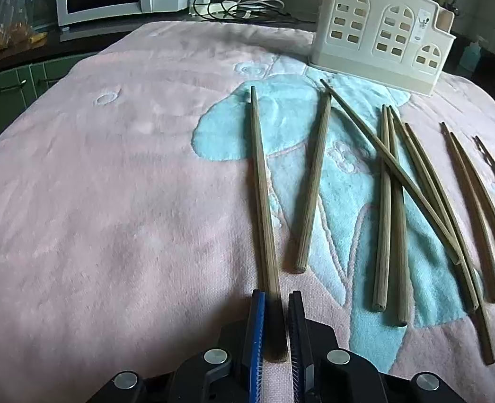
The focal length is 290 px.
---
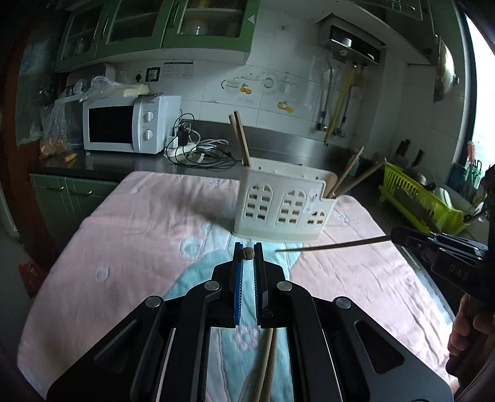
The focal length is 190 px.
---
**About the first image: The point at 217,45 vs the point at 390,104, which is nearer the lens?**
The point at 390,104.

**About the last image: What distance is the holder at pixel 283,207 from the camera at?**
339 millimeters.

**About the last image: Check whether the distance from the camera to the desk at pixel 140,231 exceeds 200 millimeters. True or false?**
True.

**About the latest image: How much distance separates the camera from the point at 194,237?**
345 millimeters.

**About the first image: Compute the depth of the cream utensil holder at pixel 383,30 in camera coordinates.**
300 millimeters.

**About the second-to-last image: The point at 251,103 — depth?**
249 millimeters.

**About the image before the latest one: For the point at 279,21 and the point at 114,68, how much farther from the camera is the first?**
367 millimeters.

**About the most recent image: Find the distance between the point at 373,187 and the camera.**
905 millimeters.

